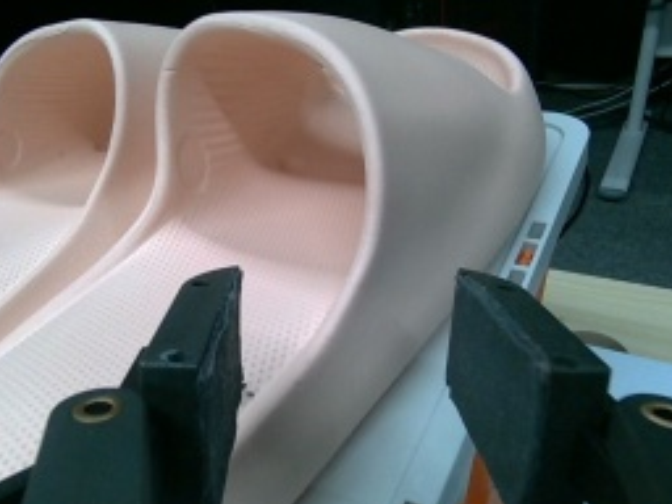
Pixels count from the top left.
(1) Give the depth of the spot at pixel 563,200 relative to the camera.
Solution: Approximately 0.206 m.
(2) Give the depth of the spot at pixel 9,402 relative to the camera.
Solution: Approximately 0.118 m.
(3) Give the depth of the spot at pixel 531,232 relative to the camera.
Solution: Approximately 0.192 m.
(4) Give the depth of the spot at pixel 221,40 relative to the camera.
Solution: Approximately 0.163 m.
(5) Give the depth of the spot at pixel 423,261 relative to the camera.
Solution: Approximately 0.150 m.
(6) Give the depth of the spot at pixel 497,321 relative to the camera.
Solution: Approximately 0.076 m.
